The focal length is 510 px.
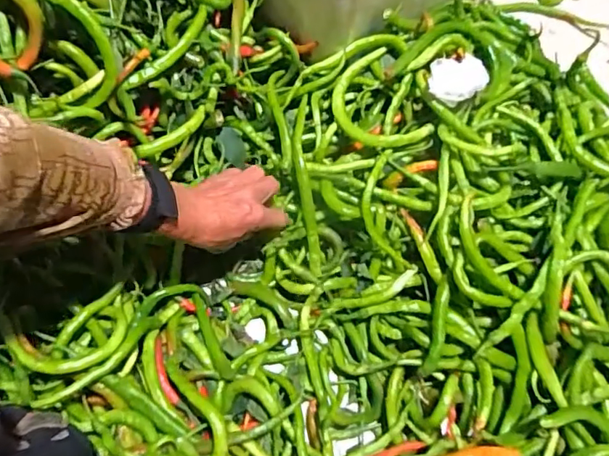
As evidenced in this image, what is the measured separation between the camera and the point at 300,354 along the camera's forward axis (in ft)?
1.982

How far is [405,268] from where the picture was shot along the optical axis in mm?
598

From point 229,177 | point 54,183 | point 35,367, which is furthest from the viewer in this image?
point 229,177

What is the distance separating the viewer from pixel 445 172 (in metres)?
0.575

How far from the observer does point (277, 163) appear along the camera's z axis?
602 millimetres

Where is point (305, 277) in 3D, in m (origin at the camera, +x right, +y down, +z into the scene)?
(0.000, 0.057, 0.604)

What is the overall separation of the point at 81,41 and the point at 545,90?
1.815 feet

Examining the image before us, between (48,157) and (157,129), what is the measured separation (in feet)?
1.025

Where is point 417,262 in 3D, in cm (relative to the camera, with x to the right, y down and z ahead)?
(13.0, 3.9, 60.5)

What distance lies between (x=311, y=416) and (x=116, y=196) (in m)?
0.344

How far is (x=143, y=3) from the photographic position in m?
0.555

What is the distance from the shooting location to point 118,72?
1.777 feet

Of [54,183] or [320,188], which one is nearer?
[54,183]

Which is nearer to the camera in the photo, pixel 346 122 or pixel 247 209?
pixel 247 209

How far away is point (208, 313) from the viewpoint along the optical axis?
2.030 ft

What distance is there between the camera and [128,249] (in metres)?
0.588

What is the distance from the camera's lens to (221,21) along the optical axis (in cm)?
64.9

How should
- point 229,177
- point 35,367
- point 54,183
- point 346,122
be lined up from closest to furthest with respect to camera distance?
1. point 54,183
2. point 35,367
3. point 229,177
4. point 346,122

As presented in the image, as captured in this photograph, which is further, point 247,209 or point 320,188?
point 320,188

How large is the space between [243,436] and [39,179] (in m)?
0.328

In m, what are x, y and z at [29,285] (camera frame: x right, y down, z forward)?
(-0.306, 0.064, 0.556)

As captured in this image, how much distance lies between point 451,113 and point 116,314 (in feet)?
1.410

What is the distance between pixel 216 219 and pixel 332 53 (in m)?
0.273
